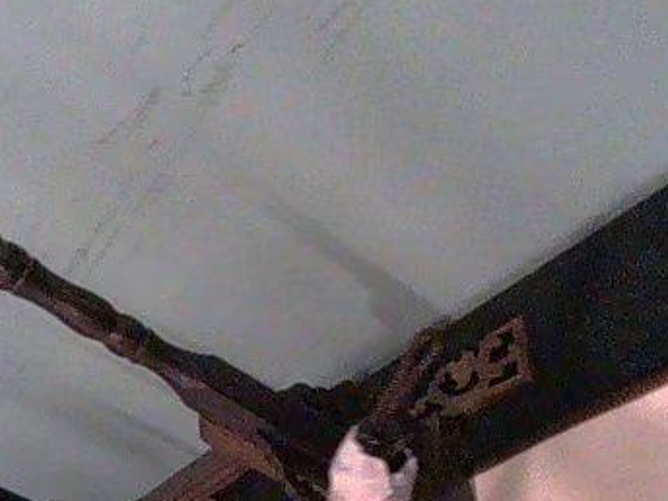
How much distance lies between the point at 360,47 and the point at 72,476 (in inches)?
14.86

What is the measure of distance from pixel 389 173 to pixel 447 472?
5.08 inches

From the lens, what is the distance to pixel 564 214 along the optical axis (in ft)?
1.16

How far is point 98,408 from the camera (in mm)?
465

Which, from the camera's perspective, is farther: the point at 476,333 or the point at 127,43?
the point at 476,333

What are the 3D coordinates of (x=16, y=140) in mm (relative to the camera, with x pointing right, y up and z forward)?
(-139, 48, 329)

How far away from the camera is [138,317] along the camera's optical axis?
0.41 metres

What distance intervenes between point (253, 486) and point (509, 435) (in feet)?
0.35

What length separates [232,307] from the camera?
399mm

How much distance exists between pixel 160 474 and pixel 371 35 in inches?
13.66

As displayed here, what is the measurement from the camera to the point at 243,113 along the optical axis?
0.32m

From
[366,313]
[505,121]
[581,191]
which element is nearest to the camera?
[505,121]

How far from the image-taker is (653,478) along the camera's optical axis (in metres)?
0.26

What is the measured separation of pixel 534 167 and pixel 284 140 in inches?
4.20

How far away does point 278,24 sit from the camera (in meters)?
0.29

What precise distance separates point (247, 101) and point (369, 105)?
0.162 ft

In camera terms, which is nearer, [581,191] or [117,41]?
[117,41]

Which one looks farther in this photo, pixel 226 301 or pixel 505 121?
pixel 226 301

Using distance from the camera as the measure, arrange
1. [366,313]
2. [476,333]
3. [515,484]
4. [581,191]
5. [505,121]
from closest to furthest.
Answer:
[515,484] → [505,121] → [581,191] → [476,333] → [366,313]

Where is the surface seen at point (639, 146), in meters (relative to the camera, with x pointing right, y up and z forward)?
(0.124, 0.042, 0.328)

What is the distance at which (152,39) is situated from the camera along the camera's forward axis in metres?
0.30

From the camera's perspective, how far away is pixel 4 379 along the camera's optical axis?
0.45 metres

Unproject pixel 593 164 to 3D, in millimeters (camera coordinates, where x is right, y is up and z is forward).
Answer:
(108, 35, 335)
